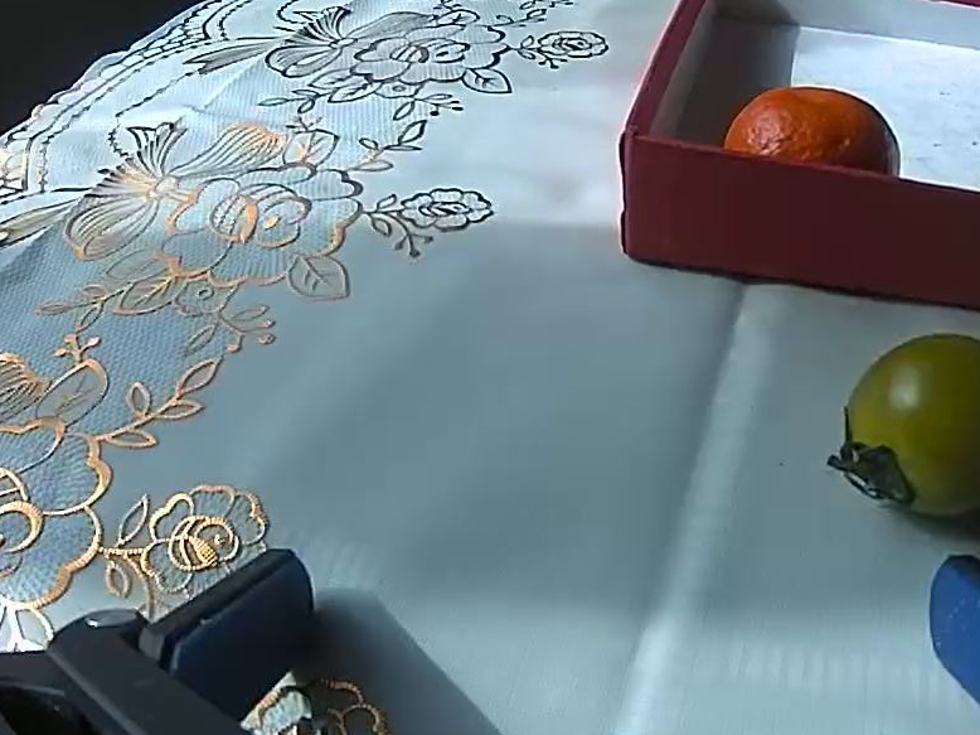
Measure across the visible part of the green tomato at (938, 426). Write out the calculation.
Real size ≈ 3.2 cm
Endpoints: (914, 511), (966, 336)
Apparent size = √((966 − 914)² + (511 − 336)²) = 183 px
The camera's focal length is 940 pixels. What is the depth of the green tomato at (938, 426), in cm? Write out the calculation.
Depth = focal length × real size ÷ apparent size = 940 × 3.2 ÷ 183 = 16.4 cm
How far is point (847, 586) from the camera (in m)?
0.154
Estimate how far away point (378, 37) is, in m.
0.347
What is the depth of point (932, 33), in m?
0.343
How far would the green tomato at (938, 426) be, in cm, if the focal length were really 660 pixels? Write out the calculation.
Depth = focal length × real size ÷ apparent size = 660 × 3.2 ÷ 183 = 11.5 cm
